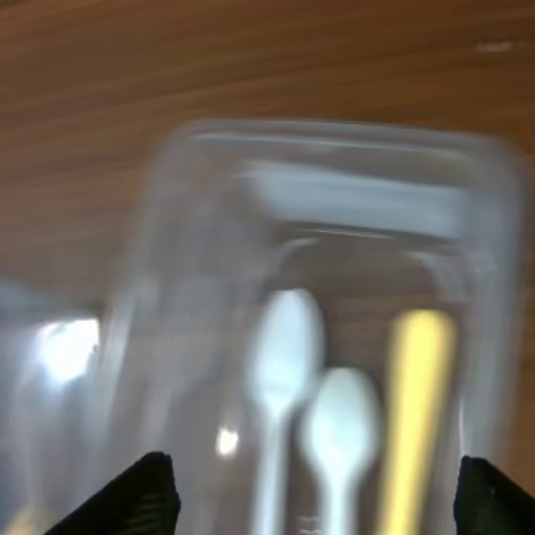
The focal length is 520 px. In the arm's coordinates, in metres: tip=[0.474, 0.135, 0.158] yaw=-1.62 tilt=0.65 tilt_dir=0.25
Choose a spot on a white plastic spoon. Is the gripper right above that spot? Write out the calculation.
White plastic spoon: at (289, 340)
Spot straight below the gripper: (390, 424)
Gap right in the image ~ -0.051 m
Gap up in the image ~ 0.041 m
Image right, in the arm's axes = (cos(yaw), sin(yaw)) = (cos(-1.62), sin(-1.62)) = (-0.049, -0.999)
Image up, in the arm's axes = (-sin(yaw), cos(yaw)) = (0.999, -0.049)
Move = gap right * image right + gap up * image up = -0.051 * (-0.049, -0.999) + 0.041 * (0.999, -0.049) = (0.043, 0.049) m
New position = tip + move = (0.474, 0.135) + (0.043, 0.049) = (0.517, 0.184) m
Length of the move = sqrt(0.043**2 + 0.049**2) = 0.065 m
Lined up (within 0.02 m)? 0.065 >= 0.02, so no
